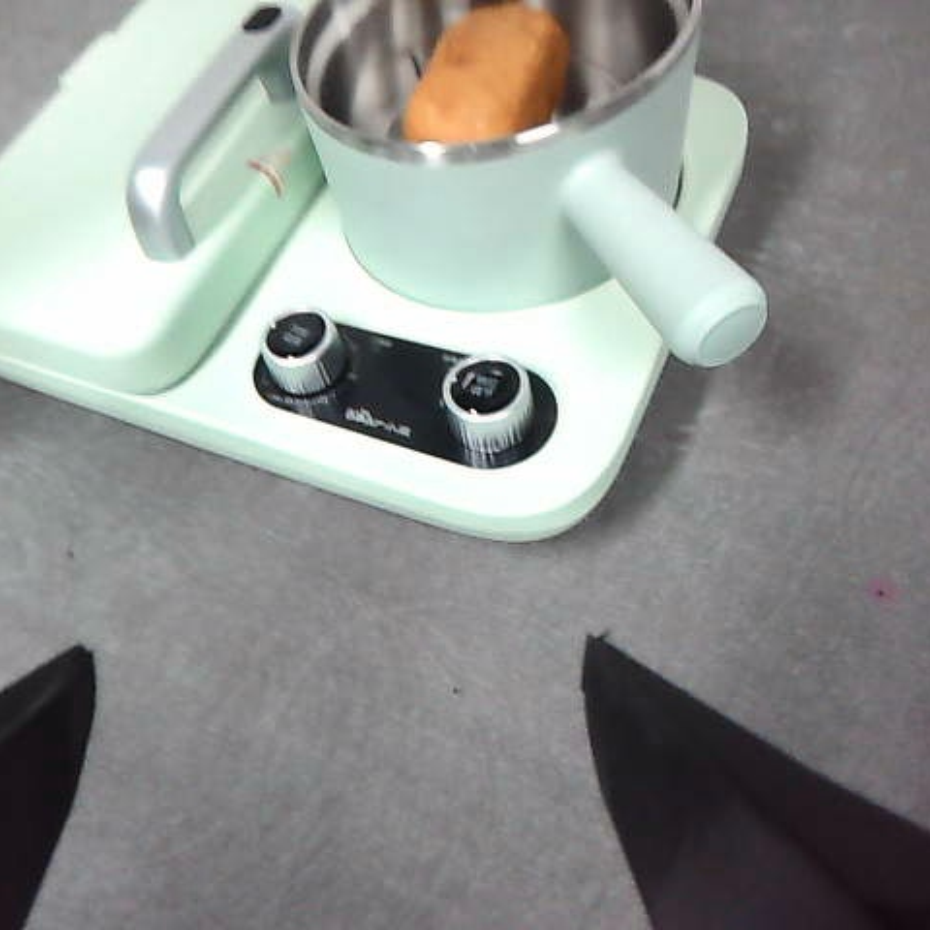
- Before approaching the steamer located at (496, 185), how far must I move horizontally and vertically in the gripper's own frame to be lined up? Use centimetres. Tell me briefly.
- Go 5.6cm right and 5.2cm up.
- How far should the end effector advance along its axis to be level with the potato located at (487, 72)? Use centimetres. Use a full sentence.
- The approach-axis offset between the TCP and the potato located at (487, 72) is 25.2cm.
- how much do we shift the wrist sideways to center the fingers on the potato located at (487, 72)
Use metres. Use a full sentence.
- The side offset from the fingertips to the potato located at (487, 72) works out to 0.055m right.
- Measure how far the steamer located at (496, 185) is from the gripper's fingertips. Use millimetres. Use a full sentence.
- The separation between the fingertips and the steamer located at (496, 185) measures 234mm.
